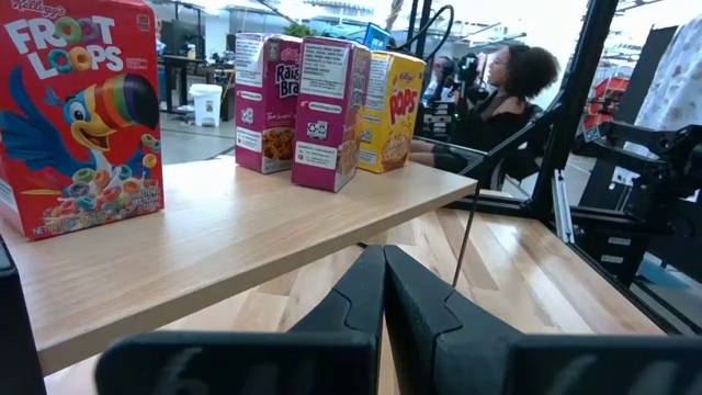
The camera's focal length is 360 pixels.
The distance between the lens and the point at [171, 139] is 436.5 centimeters.
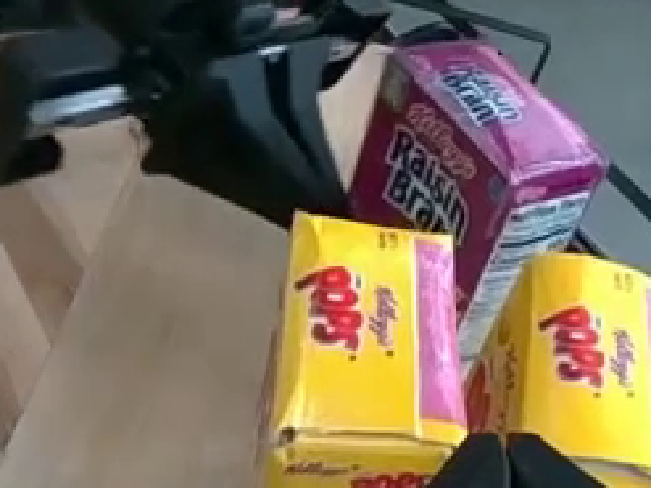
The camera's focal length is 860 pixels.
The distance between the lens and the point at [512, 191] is 25.4 centimeters.
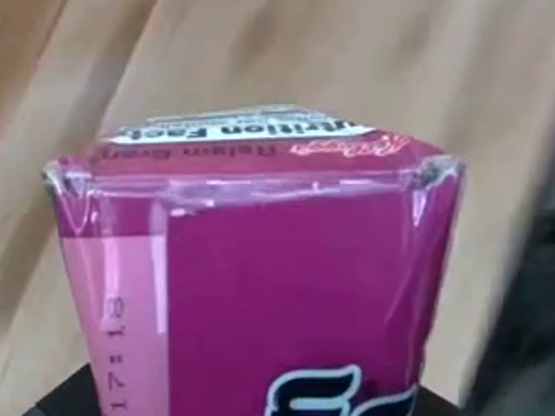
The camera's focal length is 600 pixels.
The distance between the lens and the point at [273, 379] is 6.0 centimeters.
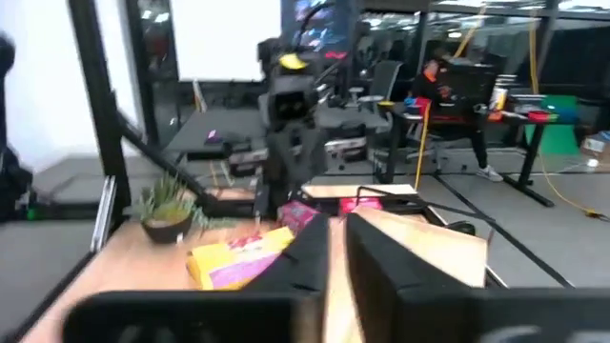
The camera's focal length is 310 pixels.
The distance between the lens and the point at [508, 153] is 430.1 centimeters.
